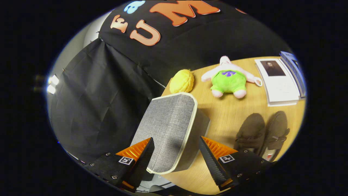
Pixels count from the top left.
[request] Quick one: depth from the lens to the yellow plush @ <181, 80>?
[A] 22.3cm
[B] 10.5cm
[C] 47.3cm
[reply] C
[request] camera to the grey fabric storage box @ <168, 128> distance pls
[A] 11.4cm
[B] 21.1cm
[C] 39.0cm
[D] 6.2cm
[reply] B
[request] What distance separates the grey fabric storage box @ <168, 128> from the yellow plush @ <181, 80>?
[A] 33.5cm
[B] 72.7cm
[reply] A
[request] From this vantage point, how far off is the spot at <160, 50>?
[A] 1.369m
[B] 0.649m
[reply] B
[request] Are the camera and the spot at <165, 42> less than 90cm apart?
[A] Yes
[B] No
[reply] A
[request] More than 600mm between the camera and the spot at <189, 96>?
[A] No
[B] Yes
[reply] A
